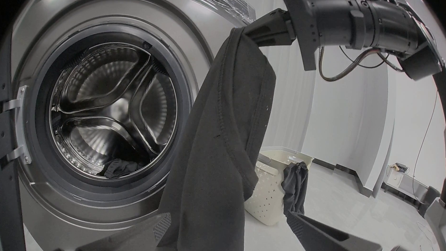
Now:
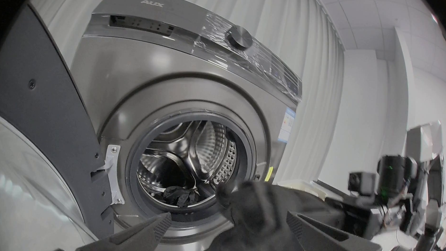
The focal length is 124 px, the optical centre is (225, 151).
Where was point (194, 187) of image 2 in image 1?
[149, 164]
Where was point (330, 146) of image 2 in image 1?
[310, 118]
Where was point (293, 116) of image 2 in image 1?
hidden
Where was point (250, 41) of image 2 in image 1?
out of view
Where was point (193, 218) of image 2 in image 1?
[122, 191]
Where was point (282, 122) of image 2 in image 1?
hidden
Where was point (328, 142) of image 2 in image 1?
[307, 114]
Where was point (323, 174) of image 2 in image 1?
[306, 147]
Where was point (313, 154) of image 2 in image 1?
[294, 126]
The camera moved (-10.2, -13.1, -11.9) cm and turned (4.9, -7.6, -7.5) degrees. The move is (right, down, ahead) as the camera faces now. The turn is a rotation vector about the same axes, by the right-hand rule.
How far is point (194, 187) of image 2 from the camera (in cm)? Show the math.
Match in image 1: (149, 164)
Lens distortion: too large to triangulate
Depth ≈ 63.9 cm
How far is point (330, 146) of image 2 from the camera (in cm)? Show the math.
Match in image 1: (310, 118)
Lens distortion: too large to triangulate
Depth ≈ 197.6 cm
